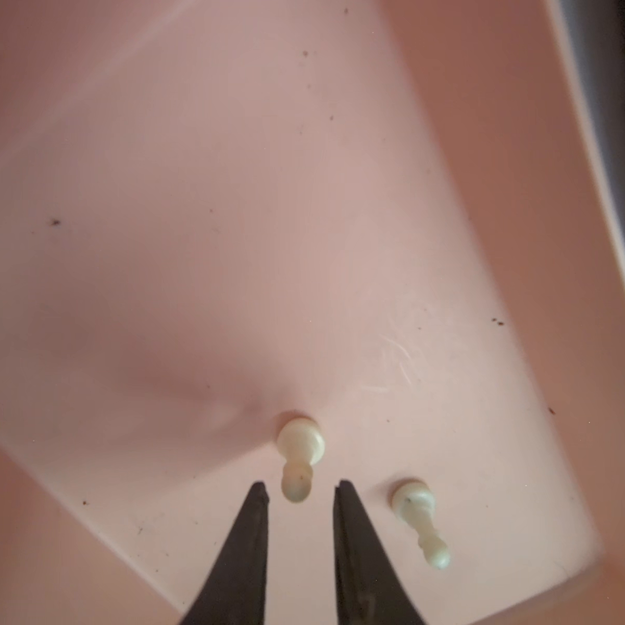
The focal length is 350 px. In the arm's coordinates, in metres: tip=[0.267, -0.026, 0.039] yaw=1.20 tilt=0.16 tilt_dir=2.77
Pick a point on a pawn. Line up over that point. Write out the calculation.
Pawn: pixel (300, 437)
Where the gripper would land: (293, 491)
Error right in the image: about 0.002 m
Error up in the image: about 0.006 m
Image right, in the arm's axes = (cos(yaw), sin(yaw)) = (cos(1.20), sin(1.20)) = (0.362, 0.932)
Image up, in the arm's axes = (-sin(yaw), cos(yaw)) = (-0.932, 0.362)
Move = error right * image right + error up * image up = 0.002 * (0.362, 0.932) + 0.006 * (-0.932, 0.362) = (-0.005, 0.004) m
New position = tip + move = (0.267, -0.026) + (-0.005, 0.004) = (0.262, -0.022) m
Distance to move = sqrt((-0.005)^2 + 0.004^2) = 0.006 m
Lined up before the move (within 0.02 m)? 0.006 < 0.02, so yes
